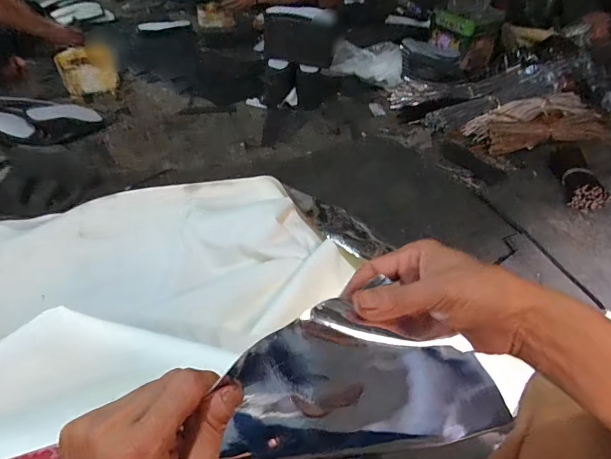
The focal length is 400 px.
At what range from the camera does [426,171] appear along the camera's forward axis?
1.285 metres

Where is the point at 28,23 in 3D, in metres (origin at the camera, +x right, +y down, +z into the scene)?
(-1.050, -0.780, 1.500)

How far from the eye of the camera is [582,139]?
1284 millimetres

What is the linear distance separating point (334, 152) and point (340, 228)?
0.383 meters

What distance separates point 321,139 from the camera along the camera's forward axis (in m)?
1.450

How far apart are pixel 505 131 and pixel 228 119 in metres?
0.995

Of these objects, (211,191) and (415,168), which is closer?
(211,191)

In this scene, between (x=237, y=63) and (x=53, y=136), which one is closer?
(x=53, y=136)

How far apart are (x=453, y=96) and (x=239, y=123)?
0.844 m

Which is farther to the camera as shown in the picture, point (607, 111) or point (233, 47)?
point (233, 47)

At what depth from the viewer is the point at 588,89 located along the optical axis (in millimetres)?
1619

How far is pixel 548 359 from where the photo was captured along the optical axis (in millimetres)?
276

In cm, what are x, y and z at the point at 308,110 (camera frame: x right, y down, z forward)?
(1.1, -46.6, 155.9)

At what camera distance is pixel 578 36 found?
177.9 centimetres

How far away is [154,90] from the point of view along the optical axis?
61.52 inches

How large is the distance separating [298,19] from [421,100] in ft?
1.878

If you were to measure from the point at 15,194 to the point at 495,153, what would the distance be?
1472 mm

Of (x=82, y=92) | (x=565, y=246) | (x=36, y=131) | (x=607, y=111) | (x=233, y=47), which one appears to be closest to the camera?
(x=565, y=246)

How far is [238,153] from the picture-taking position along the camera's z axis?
131.7 centimetres

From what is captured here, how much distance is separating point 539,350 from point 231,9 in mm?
2104

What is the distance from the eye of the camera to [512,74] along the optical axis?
68.67 inches

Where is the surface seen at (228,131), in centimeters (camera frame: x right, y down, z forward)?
(-27.2, -34.8, 140.6)

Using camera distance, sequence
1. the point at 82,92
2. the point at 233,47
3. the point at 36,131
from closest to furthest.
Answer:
1. the point at 36,131
2. the point at 82,92
3. the point at 233,47
